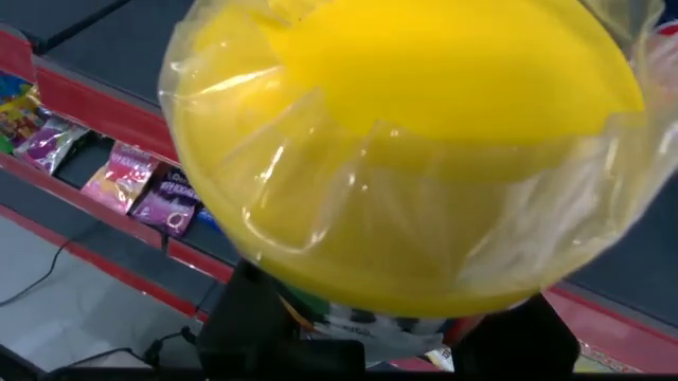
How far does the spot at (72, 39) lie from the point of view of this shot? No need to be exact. It's about 34 cm away.
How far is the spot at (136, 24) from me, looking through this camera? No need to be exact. Maybe 36 cm.
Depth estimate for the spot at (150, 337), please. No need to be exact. It's about 101 cm away.
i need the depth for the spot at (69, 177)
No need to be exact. I'd say 71 cm.
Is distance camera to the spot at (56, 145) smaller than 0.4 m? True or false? False.
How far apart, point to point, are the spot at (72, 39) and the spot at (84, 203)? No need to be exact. Straight line: 49 cm.
